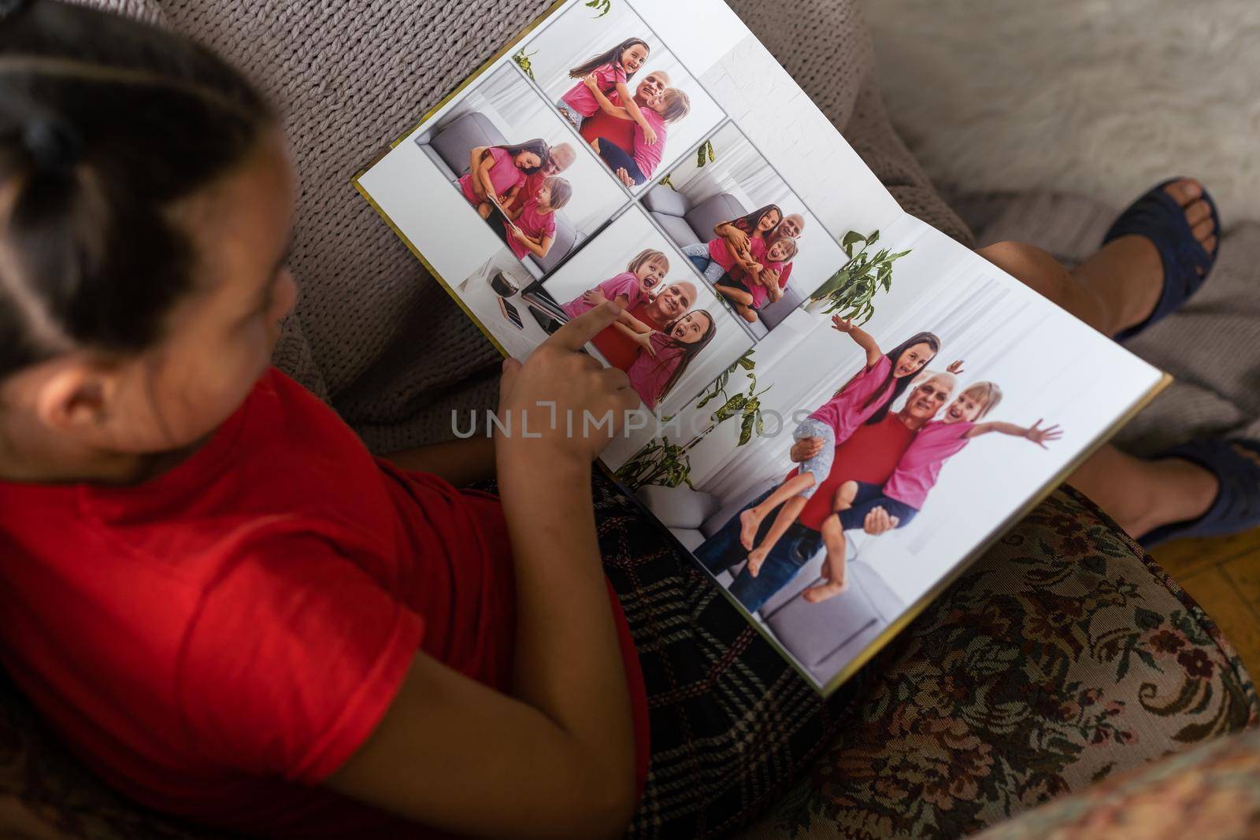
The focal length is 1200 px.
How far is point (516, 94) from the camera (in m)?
0.870
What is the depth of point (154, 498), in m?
0.636
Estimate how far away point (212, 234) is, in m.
0.572
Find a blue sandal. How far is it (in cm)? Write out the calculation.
Location: (1169, 246)
Edges: (1163, 183), (1173, 311)
Apparent size = √((1173 − 1163)² + (311 − 183)²) = 128 px
Actual size ≈ 13.0 cm
Distance from the camera = focal length × actual size ÷ apparent size = 1200 × 13.0 ÷ 128 = 121.9 cm
